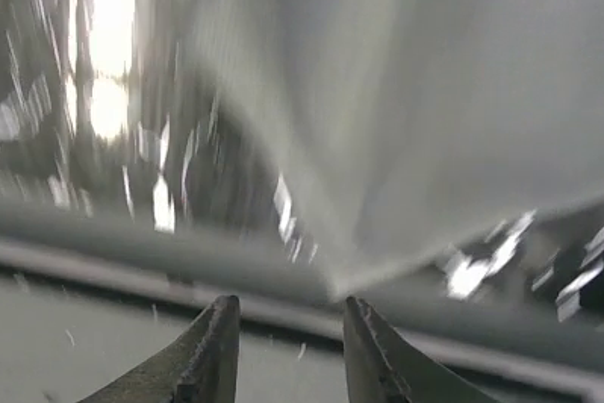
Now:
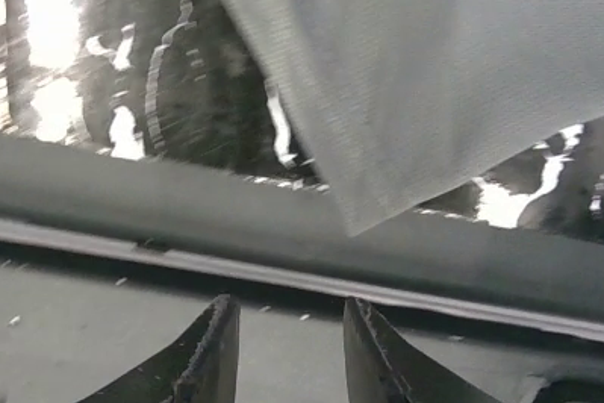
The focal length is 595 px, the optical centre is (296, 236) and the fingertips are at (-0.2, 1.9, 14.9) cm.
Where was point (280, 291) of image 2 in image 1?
[284, 326]
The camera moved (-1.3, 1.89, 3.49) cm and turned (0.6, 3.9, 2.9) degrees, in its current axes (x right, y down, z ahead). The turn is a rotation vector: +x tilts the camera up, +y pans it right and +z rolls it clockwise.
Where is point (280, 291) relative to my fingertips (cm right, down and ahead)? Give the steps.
In image 1: (284, 326)
Lens distortion: small
With the camera's turn undone = (284, 326) rotated by (-0.6, -3.9, -2.9) degrees = (248, 334)
Parallax in y = 334 − 291 = 43 px
Pixels from centre = 334 − 236 = 98 px
Depth = (focal length × move down − pixels from centre × move ahead) ÷ parallax = (595 × 1.89 − 98 × 3.49) ÷ 43 = (1124.55 − 342.02) ÷ 43 = 782.53 ÷ 43 = 18.2 cm
Right of the camera = (x − centre x) × depth ÷ focal length = (280 − 296) × 18.2 ÷ 595 = -0.5 cm
Down from the camera = (y − centre y) × depth ÷ focal length = (291 − 236) × 18.2 ÷ 595 = 1.7 cm
Offset = (right, down, depth) − fingertips = (-0.5, 1.7, 18.2) − (-0.2, 1.9, 14.9) = (-0.3, -0.2, 3.3) cm
If I closed now, would that point be between the fingertips? no
